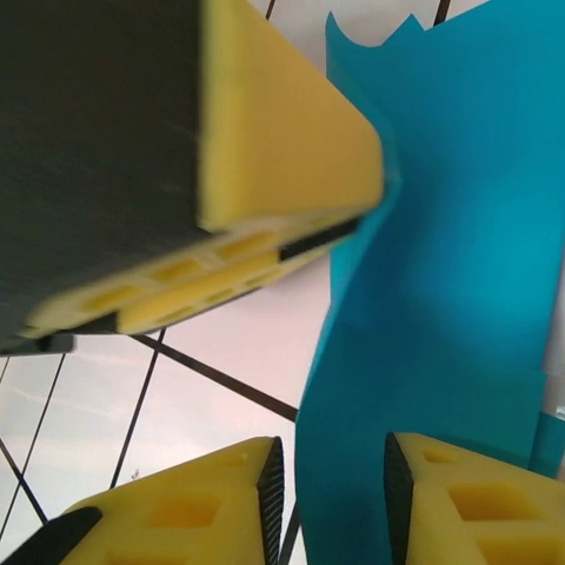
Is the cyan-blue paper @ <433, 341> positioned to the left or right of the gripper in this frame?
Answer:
My answer: right.
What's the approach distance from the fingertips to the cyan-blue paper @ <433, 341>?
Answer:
1.0 in from the fingertips.
